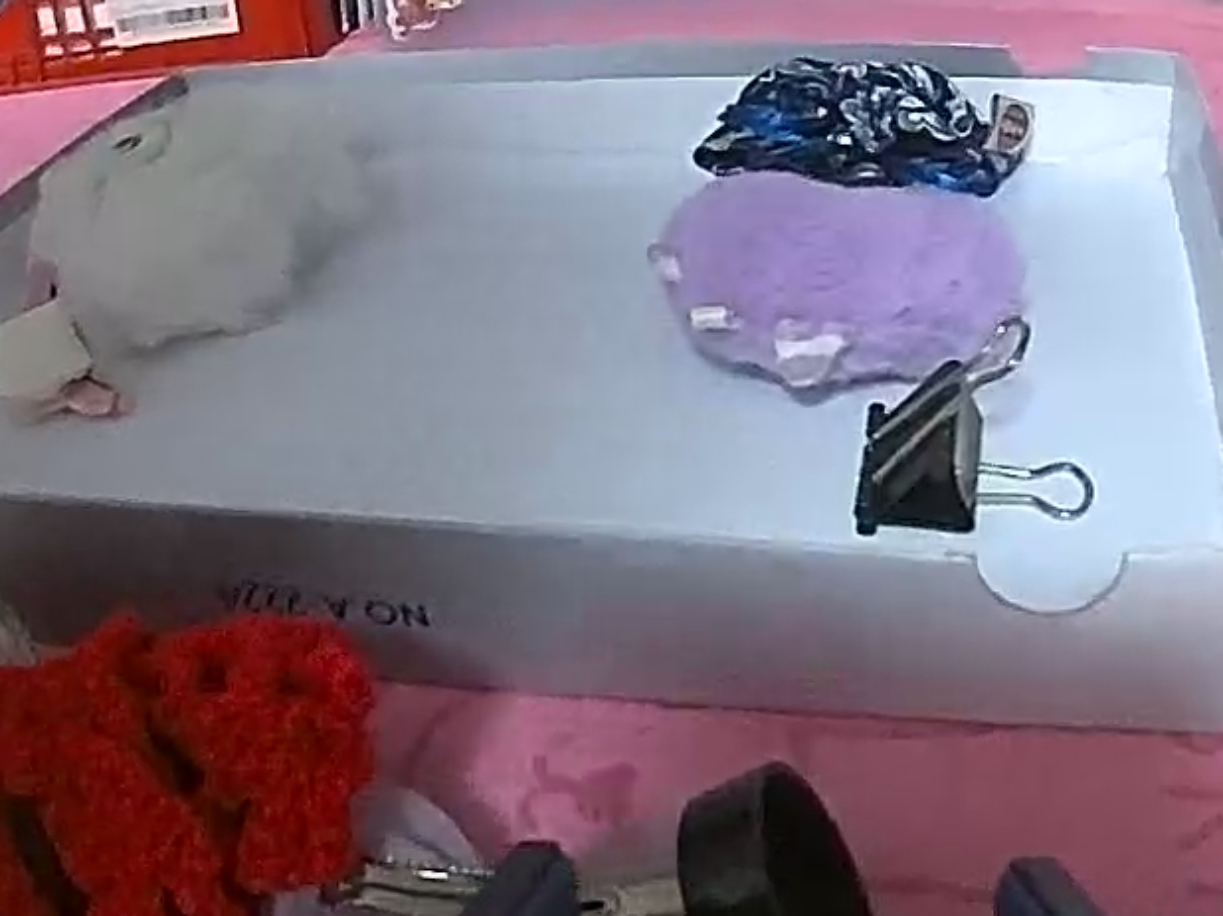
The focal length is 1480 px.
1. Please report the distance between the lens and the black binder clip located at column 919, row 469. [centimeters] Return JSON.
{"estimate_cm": 25.4}
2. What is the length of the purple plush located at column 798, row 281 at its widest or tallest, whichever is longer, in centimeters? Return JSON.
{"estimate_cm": 7.2}
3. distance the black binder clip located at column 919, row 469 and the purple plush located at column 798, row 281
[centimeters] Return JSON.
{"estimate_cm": 5.1}
